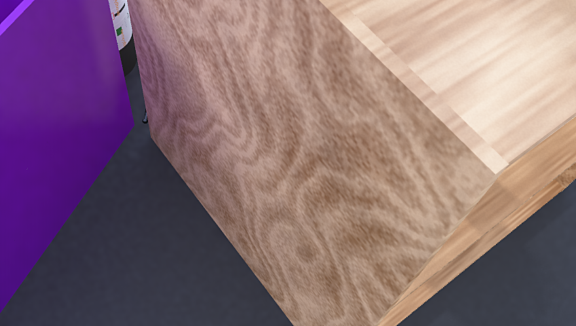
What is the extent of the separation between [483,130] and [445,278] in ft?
1.13

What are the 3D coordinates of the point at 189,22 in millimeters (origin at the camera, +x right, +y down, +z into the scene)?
(-58, -82, 353)

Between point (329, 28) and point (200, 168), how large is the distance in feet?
0.90

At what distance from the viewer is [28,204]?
1.497 ft

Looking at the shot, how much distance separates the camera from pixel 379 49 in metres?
0.22

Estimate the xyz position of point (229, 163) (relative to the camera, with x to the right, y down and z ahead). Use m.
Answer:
(-0.041, 0.000, 0.425)

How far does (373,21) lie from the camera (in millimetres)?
231

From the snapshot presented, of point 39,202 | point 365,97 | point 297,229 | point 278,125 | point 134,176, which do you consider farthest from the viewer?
point 134,176

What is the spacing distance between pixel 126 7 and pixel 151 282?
25.1 cm

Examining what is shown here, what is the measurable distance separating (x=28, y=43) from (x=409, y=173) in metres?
0.26

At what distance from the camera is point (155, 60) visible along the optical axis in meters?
0.45

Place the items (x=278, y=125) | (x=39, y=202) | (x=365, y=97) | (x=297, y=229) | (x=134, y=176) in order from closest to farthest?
(x=365, y=97), (x=278, y=125), (x=297, y=229), (x=39, y=202), (x=134, y=176)

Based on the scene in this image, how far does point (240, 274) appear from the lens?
52.0 cm

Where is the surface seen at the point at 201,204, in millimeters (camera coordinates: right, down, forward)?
(-79, 37, 551)

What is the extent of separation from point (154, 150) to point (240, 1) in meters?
0.31

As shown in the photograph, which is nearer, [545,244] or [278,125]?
[278,125]

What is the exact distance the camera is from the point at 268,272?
48.3 centimetres

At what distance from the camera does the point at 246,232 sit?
47.8cm

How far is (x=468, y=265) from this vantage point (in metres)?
0.54

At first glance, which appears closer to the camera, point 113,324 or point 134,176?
point 113,324

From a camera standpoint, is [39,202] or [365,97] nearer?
[365,97]

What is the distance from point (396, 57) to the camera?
0.730 ft

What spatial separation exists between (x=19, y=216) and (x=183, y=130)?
0.449 feet
